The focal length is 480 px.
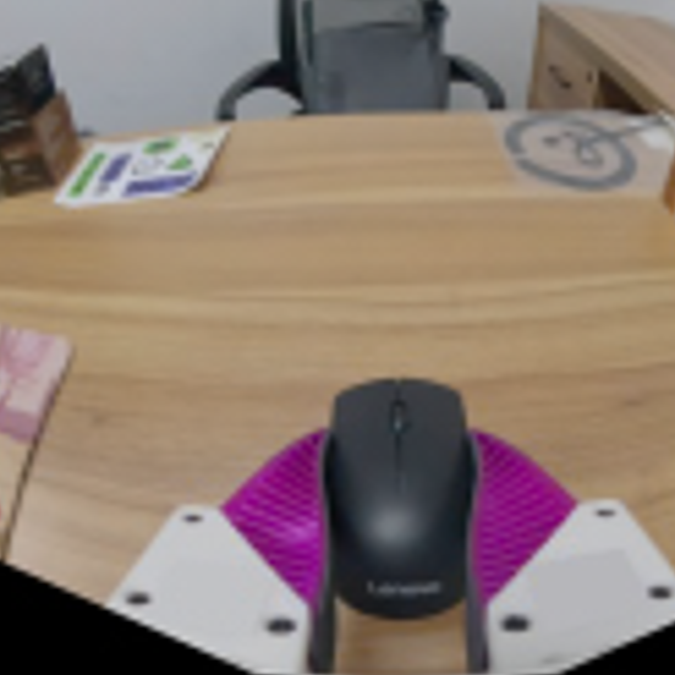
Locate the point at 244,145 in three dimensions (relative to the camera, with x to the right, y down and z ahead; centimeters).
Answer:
(-11.3, -21.6, 51.7)

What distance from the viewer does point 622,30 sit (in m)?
0.818

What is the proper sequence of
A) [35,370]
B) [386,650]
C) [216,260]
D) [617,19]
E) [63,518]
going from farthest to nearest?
1. [617,19]
2. [216,260]
3. [35,370]
4. [63,518]
5. [386,650]

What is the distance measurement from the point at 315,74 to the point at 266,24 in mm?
636

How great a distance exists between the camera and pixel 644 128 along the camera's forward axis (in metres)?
0.489

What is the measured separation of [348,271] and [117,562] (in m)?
0.273

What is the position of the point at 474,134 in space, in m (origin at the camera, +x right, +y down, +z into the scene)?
(0.155, -0.231, 0.498)

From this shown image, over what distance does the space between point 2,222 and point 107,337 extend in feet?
0.961

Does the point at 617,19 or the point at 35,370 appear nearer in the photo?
the point at 35,370

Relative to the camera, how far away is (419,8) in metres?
0.907

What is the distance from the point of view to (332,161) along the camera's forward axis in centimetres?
47.6

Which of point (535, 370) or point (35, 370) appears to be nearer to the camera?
point (535, 370)

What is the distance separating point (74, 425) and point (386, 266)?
270 millimetres

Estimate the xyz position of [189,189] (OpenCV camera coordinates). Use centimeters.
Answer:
(-15.6, -14.5, 46.2)

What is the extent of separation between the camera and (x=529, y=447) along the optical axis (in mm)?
268

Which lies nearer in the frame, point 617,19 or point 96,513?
point 96,513

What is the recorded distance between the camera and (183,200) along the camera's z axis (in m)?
0.455

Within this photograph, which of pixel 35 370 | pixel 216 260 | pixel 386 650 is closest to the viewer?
pixel 386 650

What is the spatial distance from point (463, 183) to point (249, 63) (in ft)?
4.559

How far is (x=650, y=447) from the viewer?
0.828ft

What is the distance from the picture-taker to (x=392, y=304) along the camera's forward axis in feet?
1.145

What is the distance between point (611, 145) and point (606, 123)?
0.059 metres

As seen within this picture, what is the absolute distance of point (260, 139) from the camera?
52.1cm
